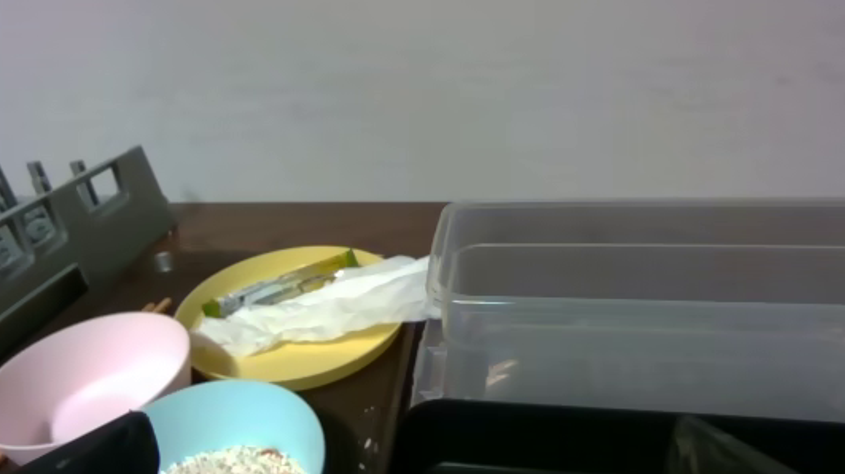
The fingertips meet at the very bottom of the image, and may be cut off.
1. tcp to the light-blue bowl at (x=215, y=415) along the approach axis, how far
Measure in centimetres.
15.8 cm
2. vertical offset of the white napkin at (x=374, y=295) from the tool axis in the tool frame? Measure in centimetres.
10.6 cm down
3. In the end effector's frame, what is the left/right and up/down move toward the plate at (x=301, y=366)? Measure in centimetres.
7.5 cm left / 14.5 cm down
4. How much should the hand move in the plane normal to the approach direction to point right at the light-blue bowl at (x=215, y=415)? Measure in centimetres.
10.8 cm left / 12.4 cm down
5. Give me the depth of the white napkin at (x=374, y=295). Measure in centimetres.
38.9 cm
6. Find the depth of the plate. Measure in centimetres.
37.1 cm
